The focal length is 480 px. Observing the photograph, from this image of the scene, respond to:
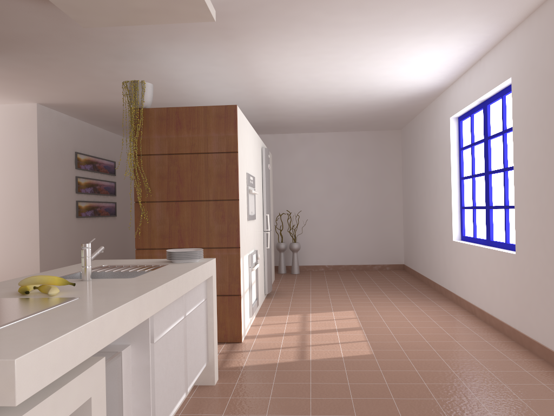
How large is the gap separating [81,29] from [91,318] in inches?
115

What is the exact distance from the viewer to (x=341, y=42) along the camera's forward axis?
4019mm

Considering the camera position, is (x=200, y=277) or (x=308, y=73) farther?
(x=308, y=73)

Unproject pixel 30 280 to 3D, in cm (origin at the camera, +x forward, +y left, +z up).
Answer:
(185, 95, -28)

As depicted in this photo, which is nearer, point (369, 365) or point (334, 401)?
point (334, 401)

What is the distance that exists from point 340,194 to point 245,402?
619 centimetres

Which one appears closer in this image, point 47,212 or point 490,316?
point 490,316

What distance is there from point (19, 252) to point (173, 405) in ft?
15.0

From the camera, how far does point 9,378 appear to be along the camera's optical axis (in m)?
1.02

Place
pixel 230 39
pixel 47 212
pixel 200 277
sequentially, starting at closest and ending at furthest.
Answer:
pixel 200 277 < pixel 230 39 < pixel 47 212

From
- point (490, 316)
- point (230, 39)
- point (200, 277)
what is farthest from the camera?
point (490, 316)

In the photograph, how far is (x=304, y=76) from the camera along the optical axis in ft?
16.5

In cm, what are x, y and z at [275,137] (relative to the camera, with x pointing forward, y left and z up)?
(874, 2, 128)

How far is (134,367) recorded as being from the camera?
202 cm

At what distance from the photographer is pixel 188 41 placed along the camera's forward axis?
12.9 ft

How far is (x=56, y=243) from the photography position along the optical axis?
6335 millimetres

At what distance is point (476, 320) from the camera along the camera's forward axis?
4.62 metres

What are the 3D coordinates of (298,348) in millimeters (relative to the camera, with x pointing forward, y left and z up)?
(3828, -175, -1120)

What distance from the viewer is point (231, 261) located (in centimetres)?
403

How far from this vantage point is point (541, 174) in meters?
3.42

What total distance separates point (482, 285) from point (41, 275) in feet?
13.3

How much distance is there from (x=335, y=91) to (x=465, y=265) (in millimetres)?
2458

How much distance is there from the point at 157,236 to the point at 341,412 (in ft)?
7.17
